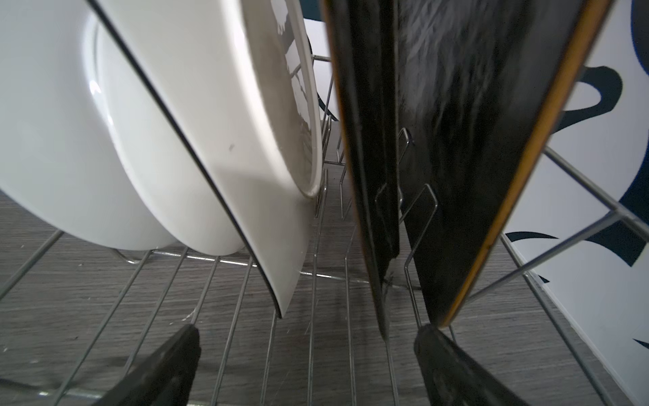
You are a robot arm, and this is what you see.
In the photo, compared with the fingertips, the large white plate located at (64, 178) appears higher.
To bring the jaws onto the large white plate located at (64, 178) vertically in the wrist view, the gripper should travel 0.052 meters up.
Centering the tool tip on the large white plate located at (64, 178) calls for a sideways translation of 0.109 meters left.
